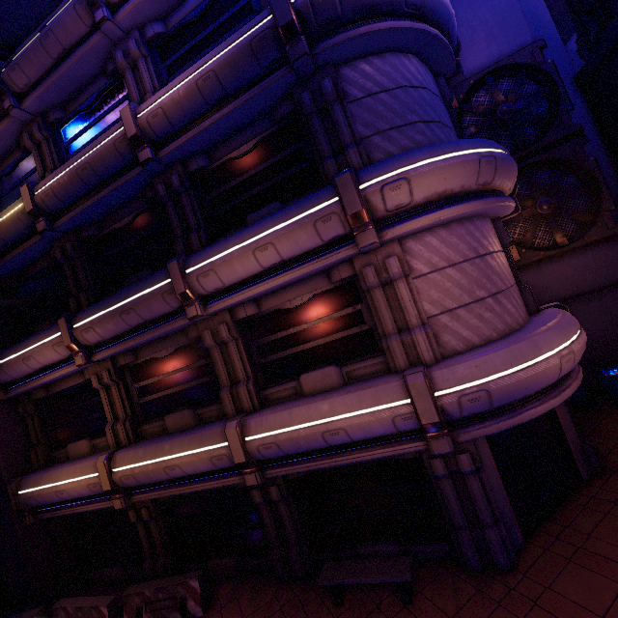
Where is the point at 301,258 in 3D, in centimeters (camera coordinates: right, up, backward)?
(-18, 127, -773)

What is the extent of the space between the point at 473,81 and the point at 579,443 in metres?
14.1

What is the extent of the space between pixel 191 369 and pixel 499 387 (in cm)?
854

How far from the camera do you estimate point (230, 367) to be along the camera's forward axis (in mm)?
9133

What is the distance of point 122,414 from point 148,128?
356 inches

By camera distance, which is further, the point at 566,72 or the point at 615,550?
the point at 566,72

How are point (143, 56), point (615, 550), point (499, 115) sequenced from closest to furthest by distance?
point (615, 550) → point (143, 56) → point (499, 115)

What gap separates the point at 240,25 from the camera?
8.89m

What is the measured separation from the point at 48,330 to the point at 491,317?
13537 millimetres

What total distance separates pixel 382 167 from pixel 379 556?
370 inches

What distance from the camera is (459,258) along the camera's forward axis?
7465mm

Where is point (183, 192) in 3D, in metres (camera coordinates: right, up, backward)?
(-3.77, 3.51, -9.31)

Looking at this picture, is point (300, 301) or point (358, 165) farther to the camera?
point (300, 301)

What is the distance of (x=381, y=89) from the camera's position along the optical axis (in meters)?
7.78

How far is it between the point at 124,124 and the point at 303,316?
745cm

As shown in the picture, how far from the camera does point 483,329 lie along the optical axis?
24.0 ft

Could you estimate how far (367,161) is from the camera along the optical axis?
24.4ft

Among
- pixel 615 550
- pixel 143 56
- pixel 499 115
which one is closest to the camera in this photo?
pixel 615 550

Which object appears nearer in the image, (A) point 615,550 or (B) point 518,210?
(A) point 615,550

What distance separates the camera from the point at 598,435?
10.1 meters

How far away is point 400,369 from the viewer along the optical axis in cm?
727

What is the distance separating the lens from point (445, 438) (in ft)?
21.1

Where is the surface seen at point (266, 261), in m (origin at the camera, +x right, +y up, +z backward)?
(-1.05, 1.20, -7.75)
